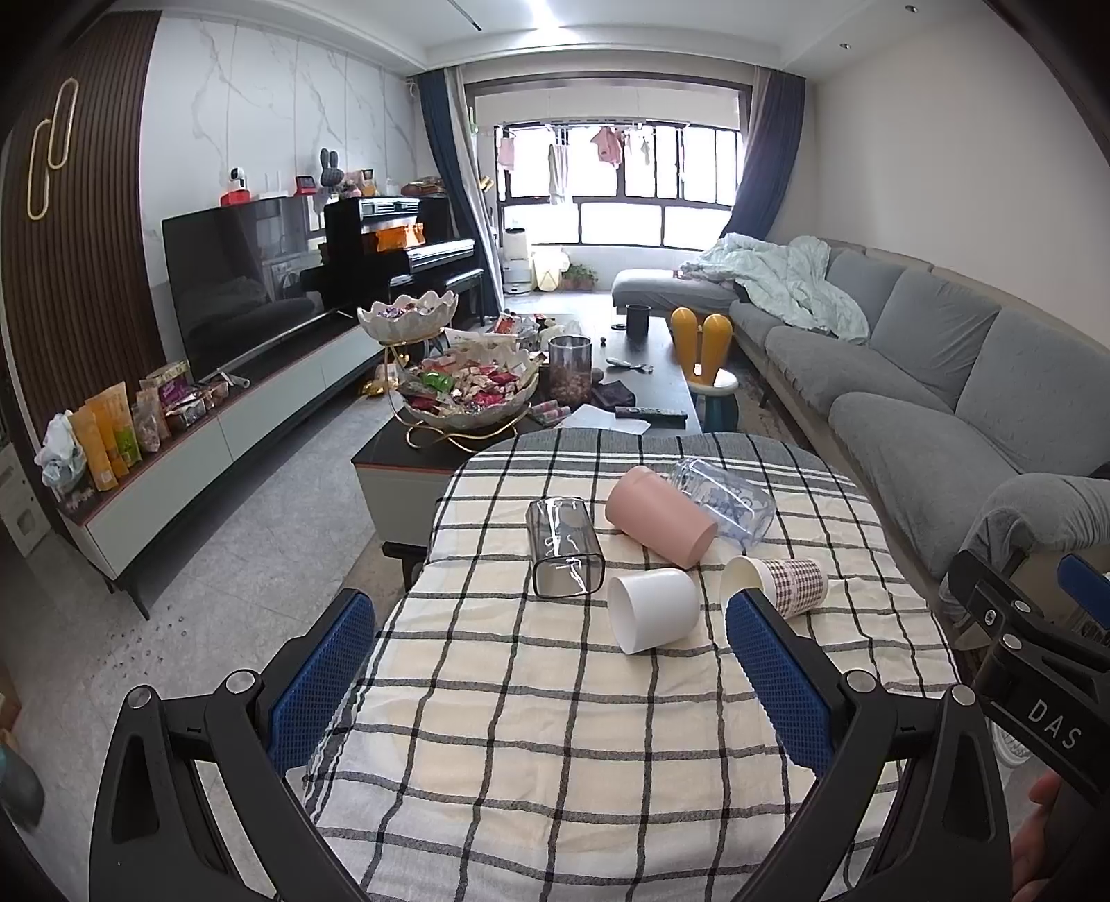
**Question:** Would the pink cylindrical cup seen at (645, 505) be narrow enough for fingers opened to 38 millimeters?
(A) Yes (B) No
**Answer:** (B)

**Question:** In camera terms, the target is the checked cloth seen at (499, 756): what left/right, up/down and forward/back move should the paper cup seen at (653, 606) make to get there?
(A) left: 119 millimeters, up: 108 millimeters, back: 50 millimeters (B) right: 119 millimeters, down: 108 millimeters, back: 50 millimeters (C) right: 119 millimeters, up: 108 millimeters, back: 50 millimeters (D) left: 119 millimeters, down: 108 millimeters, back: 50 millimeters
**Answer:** (D)

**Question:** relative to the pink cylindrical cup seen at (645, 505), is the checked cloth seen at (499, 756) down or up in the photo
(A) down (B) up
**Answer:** (A)

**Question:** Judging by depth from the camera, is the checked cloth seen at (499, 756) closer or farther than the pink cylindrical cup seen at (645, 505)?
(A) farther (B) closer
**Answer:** (B)

